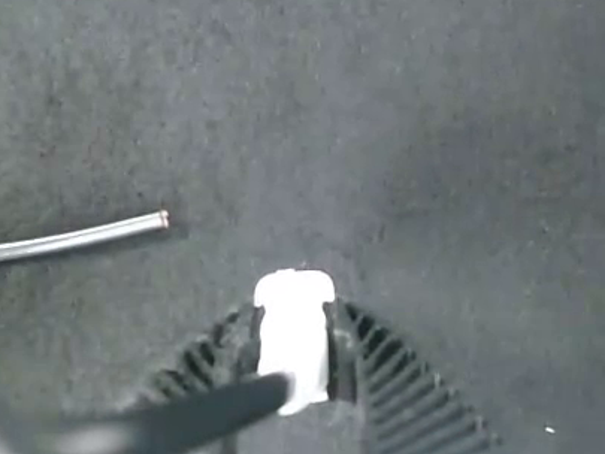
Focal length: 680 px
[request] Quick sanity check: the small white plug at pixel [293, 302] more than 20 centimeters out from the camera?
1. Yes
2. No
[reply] 2.
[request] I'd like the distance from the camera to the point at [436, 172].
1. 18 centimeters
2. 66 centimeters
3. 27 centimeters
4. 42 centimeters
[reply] 1.
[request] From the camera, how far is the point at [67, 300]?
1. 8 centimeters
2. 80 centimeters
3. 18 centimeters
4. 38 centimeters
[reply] 3.
